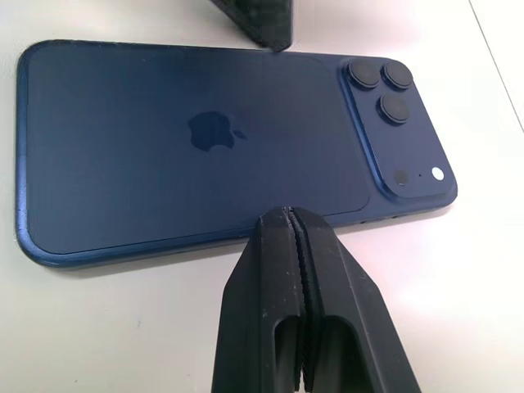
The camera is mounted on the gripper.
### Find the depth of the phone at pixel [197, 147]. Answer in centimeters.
approx. 10.4 centimeters

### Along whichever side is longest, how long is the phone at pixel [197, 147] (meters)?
approx. 0.162 meters

